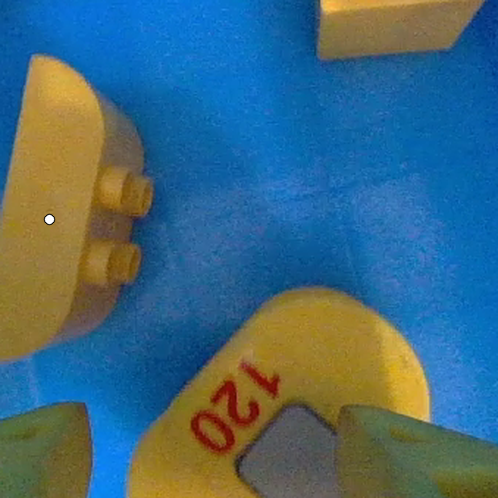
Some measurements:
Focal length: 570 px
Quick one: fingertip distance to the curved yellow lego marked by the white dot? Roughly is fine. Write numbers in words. Five centimetres.
